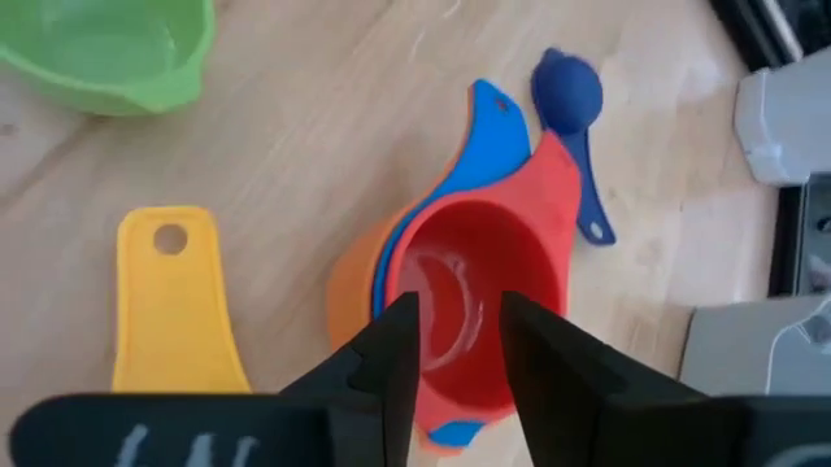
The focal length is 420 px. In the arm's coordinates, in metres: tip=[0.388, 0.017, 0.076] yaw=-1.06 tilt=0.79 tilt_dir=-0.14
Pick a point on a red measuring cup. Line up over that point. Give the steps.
Red measuring cup: at (483, 247)
Going straight down, the gripper lands at: (342, 319)
Error right in the picture ≈ 0.043 m
Error up in the picture ≈ 0.029 m
Picture right, in the arm's axes = (cos(yaw), sin(yaw)) = (cos(-1.06), sin(-1.06)) = (0.489, -0.872)
Picture up, in the arm's axes = (-sin(yaw), cos(yaw)) = (0.872, 0.489)
Move = error right × picture right + error up × picture up = 0.043 × (0.489, -0.872) + 0.029 × (0.872, 0.489) = (0.046, -0.023) m
Goal = tip + move = (0.388, 0.017) + (0.046, -0.023) = (0.434, -0.006) m
Distance to move = √(0.046² + (-0.023)²) = 0.051 m
Lined up already (within 0.02 m)? 0.051 ≥ 0.02, so no
